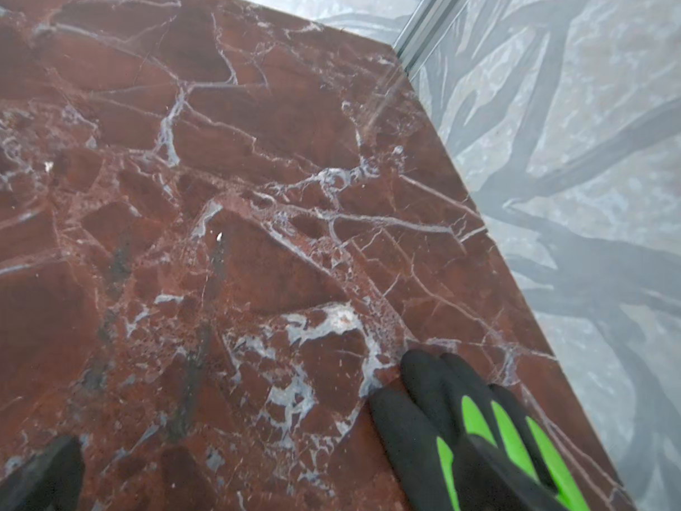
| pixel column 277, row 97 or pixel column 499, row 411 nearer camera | Pixel column 499, row 411 |
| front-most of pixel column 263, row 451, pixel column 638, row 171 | Pixel column 263, row 451 |
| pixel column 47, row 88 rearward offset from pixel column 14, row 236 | 4.8 cm |
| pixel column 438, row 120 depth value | 49.9 cm |
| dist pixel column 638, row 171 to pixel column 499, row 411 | 22.6 cm |
